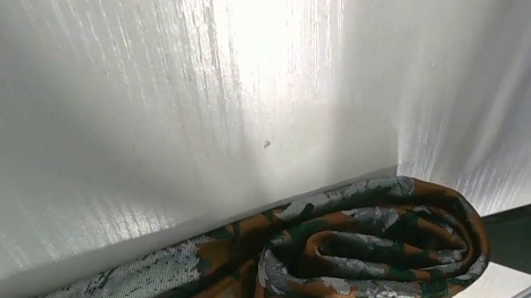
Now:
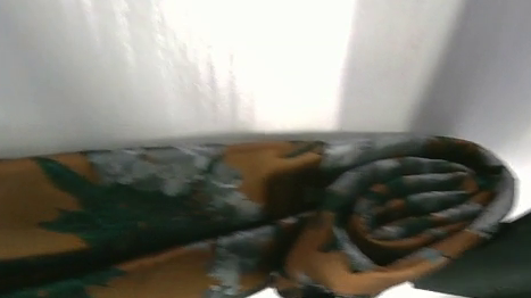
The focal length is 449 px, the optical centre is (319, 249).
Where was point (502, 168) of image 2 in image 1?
moved
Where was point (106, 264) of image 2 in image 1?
moved
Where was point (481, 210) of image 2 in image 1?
moved
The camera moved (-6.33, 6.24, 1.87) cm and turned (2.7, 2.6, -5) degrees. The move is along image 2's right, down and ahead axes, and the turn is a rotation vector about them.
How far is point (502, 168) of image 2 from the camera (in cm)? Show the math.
Same point in image 1: it moved, so can't triangulate
Depth by eye ~ 16.0 cm
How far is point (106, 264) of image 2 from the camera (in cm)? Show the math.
Same point in image 1: it moved, so can't triangulate
Depth by eye ~ 11.4 cm
